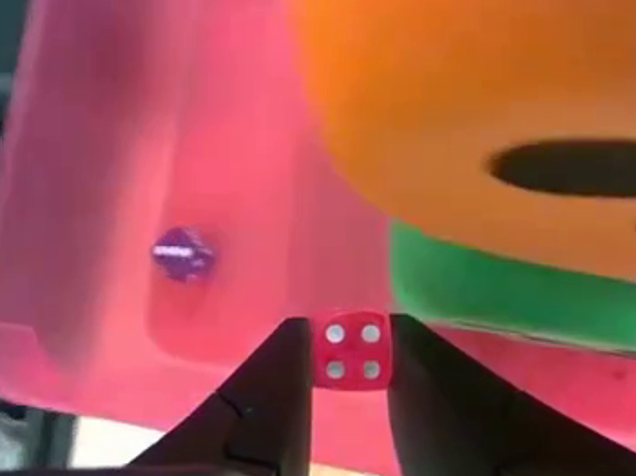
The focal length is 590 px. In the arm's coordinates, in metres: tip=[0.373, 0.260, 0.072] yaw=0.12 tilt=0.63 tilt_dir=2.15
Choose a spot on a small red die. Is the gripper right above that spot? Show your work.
Small red die: pixel (352, 353)
Spot straight below the gripper: (359, 351)
Offset right in the image ≈ 0.001 m
Offset up in the image ≈ 0.000 m
Image right, in the arm's axes = (cos(yaw), sin(yaw)) = (cos(0.12), sin(0.12)) = (0.993, 0.120)
Image up, in the arm's axes = (-sin(yaw), cos(yaw)) = (-0.120, 0.993)
Move = offset right × image right + offset up × image up = 0.001 × (0.993, 0.120) + 0.000 × (-0.120, 0.993) = (0.001, 0.000) m
New position = tip + move = (0.373, 0.260) + (0.001, 0.000) = (0.374, 0.260) m
Length of the move = √(0.001² + 0.000²) = 0.001 m
Lined up (within 0.02 m)? 0.001 < 0.02, so yes
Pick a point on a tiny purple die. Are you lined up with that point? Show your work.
Tiny purple die: pixel (182, 254)
Spot straight below the gripper: (359, 351)
Offset right in the image ≈ -0.073 m
Offset up in the image ≈ 0.034 m
Image right, in the arm's axes = (cos(yaw), sin(yaw)) = (cos(0.12), sin(0.12)) = (0.993, 0.120)
Image up, in the arm's axes = (-sin(yaw), cos(yaw)) = (-0.120, 0.993)
Move = offset right × image right + offset up × image up = -0.073 × (0.993, 0.120) + 0.034 × (-0.120, 0.993) = (-0.077, 0.025) m
New position = tip + move = (0.373, 0.260) + (-0.077, 0.025) = (0.296, 0.285) m
Length of the move = √((-0.077)² + 0.025²) = 0.081 m
Lined up (within 0.02 m)? 0.081 ≥ 0.02, so no
